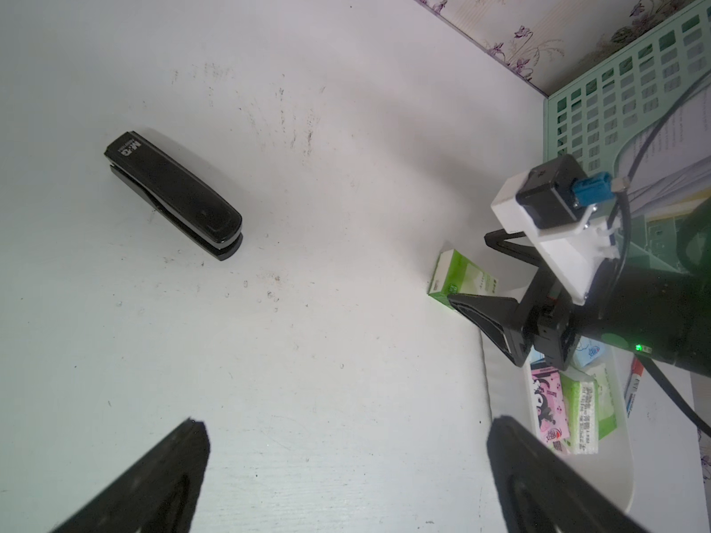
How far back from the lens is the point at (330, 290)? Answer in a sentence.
It's 11.5 in away.
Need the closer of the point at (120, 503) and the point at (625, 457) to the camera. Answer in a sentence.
It looks like the point at (120, 503) is nearer.
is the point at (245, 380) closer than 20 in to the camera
Yep.
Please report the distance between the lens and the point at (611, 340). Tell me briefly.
Around 8.5 in.
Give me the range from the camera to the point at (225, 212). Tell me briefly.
About 8.6 in from the camera.
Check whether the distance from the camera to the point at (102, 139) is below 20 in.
Yep.
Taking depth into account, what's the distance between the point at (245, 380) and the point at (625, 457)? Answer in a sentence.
The distance is about 17.3 in.
